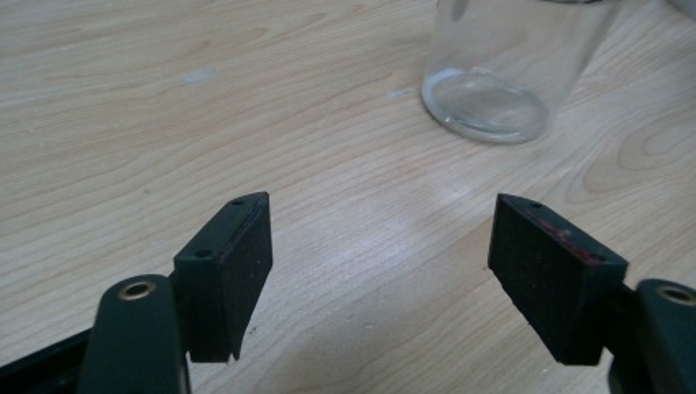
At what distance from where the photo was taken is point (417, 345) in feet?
0.417

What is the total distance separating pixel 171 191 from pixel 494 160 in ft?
0.531

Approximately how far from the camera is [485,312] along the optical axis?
0.135 m

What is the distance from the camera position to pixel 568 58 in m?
0.174

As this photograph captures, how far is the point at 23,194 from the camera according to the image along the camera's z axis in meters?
0.162

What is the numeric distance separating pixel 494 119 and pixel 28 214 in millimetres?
233

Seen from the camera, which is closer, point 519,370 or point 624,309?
point 624,309

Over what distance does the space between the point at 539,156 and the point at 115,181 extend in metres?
0.214

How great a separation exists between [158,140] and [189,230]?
0.210 feet

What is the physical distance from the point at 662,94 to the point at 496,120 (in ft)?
0.413

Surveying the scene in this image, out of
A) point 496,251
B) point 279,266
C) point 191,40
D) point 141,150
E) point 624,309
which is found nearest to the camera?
point 624,309

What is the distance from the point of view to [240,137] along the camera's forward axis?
0.625 ft

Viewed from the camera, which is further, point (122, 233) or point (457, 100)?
point (457, 100)

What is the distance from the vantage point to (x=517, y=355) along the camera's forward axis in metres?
0.126

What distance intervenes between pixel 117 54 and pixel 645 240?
1.045 feet

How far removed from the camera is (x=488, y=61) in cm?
18.0

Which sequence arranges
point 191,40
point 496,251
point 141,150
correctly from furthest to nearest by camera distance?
point 191,40, point 141,150, point 496,251

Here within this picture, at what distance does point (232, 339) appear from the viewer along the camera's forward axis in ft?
0.238

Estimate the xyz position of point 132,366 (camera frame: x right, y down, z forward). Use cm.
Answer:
(-3.0, 2.3, 4.8)

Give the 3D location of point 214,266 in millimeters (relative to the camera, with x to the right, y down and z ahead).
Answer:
(-25, 13, 67)

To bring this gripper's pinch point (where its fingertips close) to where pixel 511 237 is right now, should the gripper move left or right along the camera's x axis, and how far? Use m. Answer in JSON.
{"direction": "right", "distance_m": 0.031}

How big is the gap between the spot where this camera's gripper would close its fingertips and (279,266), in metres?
0.053

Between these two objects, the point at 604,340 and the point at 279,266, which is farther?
the point at 279,266

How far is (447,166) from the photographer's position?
182 mm

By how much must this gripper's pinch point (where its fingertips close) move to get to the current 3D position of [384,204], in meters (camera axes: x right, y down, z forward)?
(0.007, -0.004, 0.052)

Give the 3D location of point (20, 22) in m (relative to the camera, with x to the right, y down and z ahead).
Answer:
(-0.235, -0.126, 0.255)

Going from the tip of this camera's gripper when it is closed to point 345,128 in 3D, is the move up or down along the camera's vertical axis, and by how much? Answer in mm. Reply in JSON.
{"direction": "up", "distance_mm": 45}
